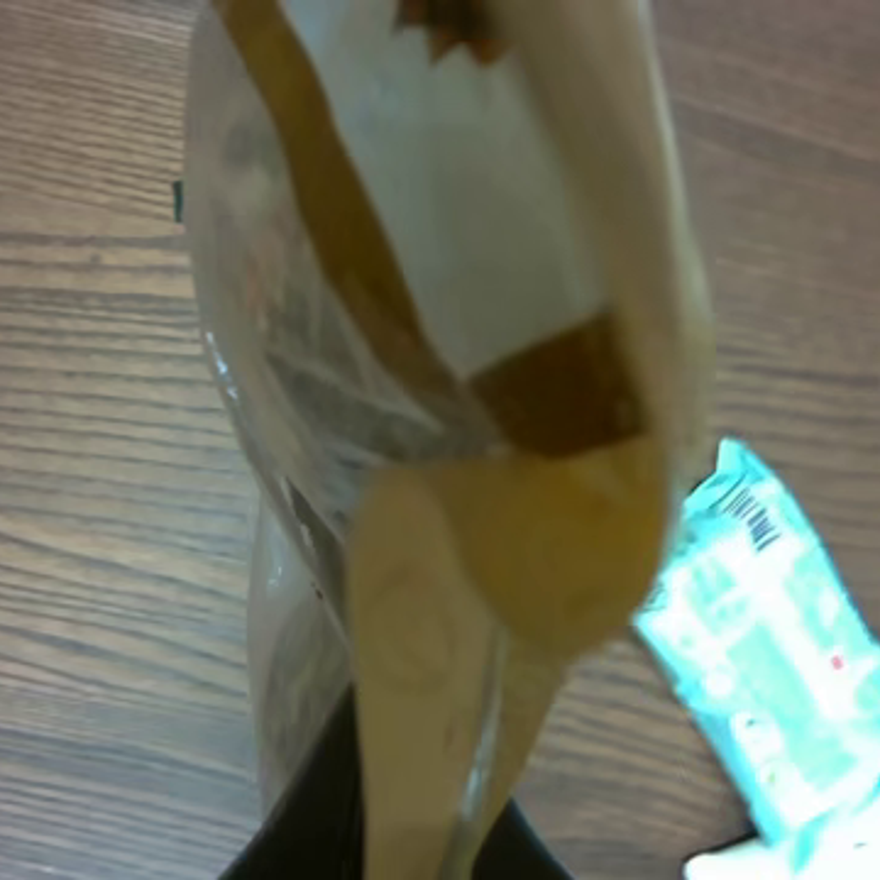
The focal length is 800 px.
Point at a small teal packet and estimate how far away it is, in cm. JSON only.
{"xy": [820, 719], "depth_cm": 27.6}
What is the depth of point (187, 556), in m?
0.291
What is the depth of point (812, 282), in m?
0.316
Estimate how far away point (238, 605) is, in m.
0.290
